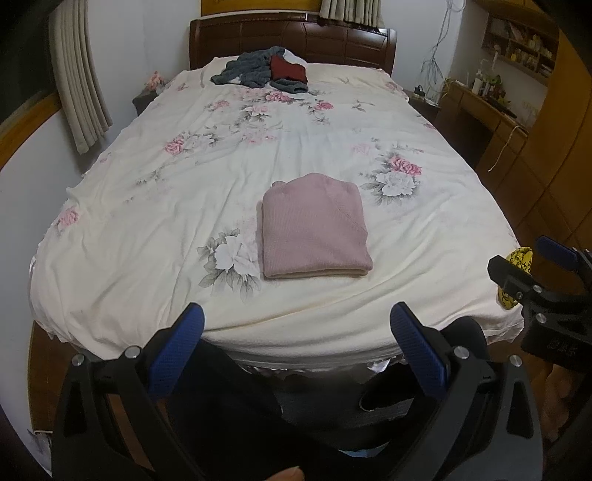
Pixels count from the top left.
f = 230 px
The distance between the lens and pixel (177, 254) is 41.0 centimetres.
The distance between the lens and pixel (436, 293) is 39.6 centimetres.
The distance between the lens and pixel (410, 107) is 114.1 centimetres.
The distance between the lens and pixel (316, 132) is 78.4 centimetres.
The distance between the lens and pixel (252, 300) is 37.9 centimetres.
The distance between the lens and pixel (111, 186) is 50.5 centimetres.
